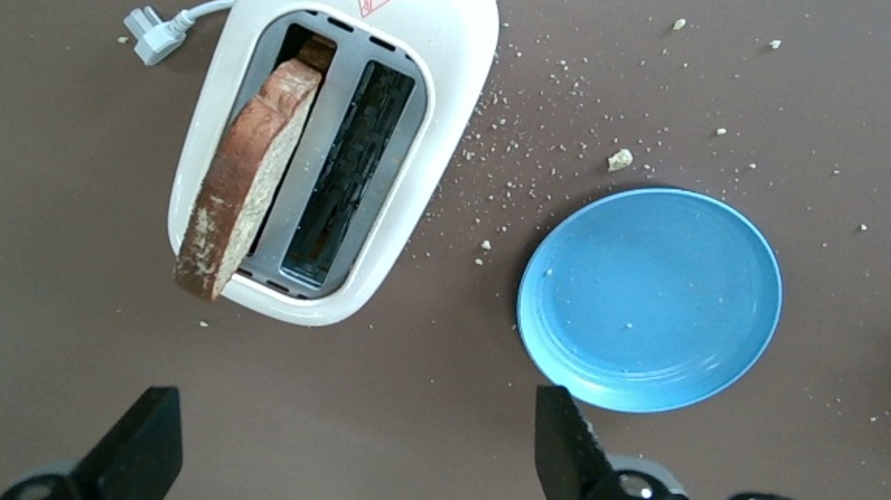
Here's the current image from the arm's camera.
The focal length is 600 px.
1. hey, in this photo is the blue plate @ (650, 292) on the left or right side of the bread slice?
Right
2. Against the blue plate @ (650, 292), is the bread slice nearer to or farther from the camera? Reply closer or farther.
Closer
3. Do you think the blue plate @ (650, 292) is too wide for the gripper fingers if they open to 9 centimetres?
Yes
